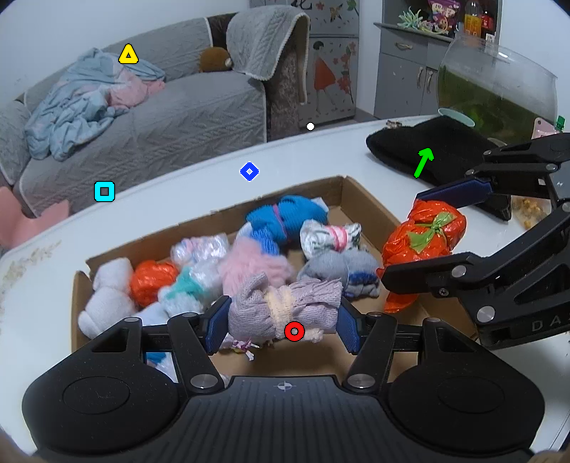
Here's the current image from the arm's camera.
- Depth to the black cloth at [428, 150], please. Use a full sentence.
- In this image, the depth of the black cloth at [428, 150] is roughly 347 mm.
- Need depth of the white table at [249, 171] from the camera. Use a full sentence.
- The camera is separated from the white table at [249, 171] by 404 mm.
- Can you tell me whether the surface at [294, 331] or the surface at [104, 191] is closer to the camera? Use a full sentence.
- For the surface at [294, 331] versus the surface at [104, 191], closer to the camera is the surface at [294, 331].
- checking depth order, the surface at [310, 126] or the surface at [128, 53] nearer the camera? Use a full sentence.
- The surface at [310, 126] and the surface at [128, 53] differ in depth, and the closer of them is the surface at [128, 53].
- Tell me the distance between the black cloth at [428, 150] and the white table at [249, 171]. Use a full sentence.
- Going straight from the black cloth at [428, 150] to the white table at [249, 171] covers 280 mm.
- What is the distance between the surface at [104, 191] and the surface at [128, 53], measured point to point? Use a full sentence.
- The straight-line distance between the surface at [104, 191] and the surface at [128, 53] is 840 mm.
